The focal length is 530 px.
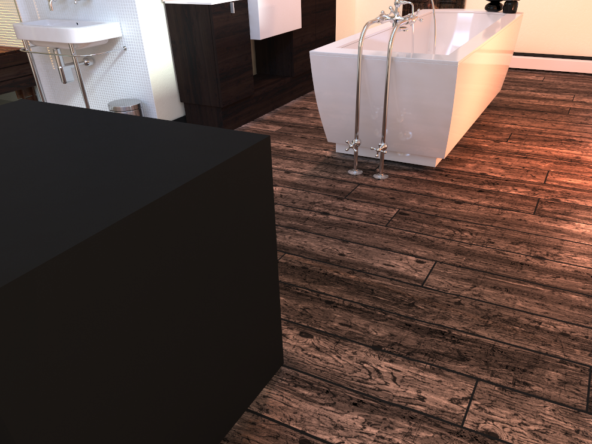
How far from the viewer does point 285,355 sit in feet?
5.70

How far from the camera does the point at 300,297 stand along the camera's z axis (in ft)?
6.62

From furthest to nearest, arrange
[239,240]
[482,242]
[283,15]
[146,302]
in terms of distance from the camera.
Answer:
[283,15] → [482,242] → [239,240] → [146,302]

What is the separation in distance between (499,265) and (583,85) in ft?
11.4

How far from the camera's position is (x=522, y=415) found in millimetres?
1496

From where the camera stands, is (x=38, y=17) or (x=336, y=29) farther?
(x=336, y=29)

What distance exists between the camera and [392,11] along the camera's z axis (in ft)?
9.62

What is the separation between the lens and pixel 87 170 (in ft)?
3.60

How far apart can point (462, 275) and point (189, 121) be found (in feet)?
8.09

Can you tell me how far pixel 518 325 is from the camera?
184 centimetres

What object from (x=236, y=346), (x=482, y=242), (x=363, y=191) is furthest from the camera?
(x=363, y=191)

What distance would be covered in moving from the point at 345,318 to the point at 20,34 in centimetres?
288

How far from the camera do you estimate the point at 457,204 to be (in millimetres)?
2698

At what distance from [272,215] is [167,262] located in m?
0.41

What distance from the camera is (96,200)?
961mm

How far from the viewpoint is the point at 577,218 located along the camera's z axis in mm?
2534

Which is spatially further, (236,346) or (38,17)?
(38,17)

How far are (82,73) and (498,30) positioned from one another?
111 inches

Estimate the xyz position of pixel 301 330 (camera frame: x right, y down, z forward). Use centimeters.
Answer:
(2, 38, 185)

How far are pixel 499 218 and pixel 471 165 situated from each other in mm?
693

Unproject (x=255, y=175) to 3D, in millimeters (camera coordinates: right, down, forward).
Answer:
(-96, -110, 1252)

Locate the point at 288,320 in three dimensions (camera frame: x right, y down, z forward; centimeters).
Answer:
(-3, 35, 190)

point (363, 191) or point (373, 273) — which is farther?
point (363, 191)
